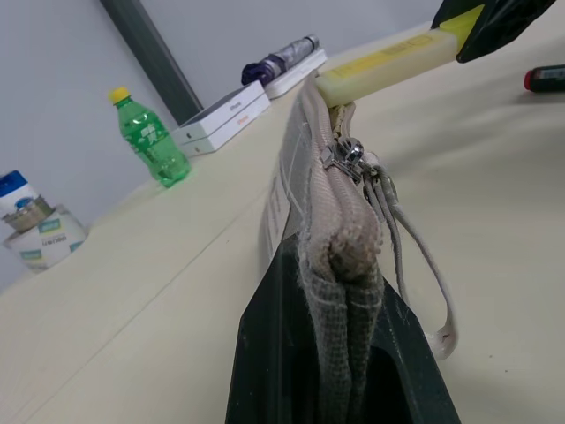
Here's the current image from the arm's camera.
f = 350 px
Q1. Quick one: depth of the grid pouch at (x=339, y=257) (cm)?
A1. 5.8 centimeters

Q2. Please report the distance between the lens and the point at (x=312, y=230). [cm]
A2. 6.4 centimeters

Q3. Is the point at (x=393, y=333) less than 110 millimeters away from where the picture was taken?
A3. Yes

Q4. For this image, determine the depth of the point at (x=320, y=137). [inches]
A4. 3.9 inches

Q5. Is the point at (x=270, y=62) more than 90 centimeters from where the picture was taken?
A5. No

